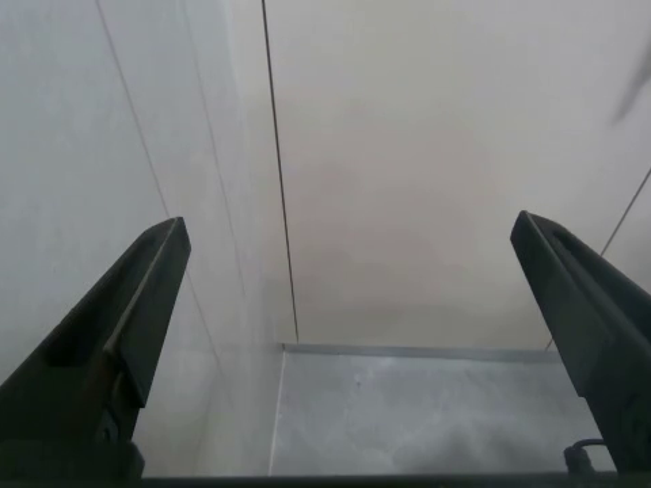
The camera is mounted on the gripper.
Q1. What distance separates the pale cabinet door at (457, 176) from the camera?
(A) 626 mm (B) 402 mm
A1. (A)

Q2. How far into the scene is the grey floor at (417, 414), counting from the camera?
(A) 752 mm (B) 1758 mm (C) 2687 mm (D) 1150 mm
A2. (A)

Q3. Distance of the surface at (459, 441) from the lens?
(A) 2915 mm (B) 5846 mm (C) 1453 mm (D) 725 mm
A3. (D)

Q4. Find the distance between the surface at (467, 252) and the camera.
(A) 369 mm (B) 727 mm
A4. (B)

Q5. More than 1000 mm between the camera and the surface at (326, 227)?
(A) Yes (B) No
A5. (B)

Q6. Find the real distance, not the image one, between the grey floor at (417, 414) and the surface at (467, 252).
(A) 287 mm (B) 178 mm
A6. (A)

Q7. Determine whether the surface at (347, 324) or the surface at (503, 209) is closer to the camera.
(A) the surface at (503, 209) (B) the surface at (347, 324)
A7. (A)

